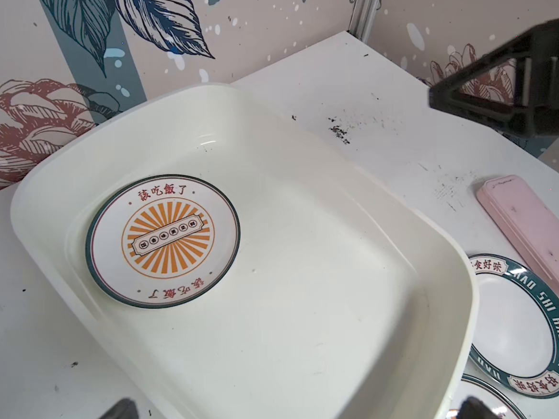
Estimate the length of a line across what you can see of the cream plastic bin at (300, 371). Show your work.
Physical size ≈ 32.7 cm
Opposite edges: (152, 400), (372, 180)
Apparent size = √((372 - 152)² + (400 - 180)²) = 311 px
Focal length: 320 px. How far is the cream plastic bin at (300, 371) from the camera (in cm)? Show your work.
Depth = focal length · physical size / apparent size = 320 · 32.7 / 311 = 33.6 cm
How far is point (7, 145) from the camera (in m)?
0.422
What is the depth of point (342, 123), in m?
0.610
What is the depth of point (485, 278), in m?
0.475
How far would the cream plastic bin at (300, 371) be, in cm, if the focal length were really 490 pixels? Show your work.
Depth = focal length · physical size / apparent size = 490 · 32.7 / 311 = 51.5 cm
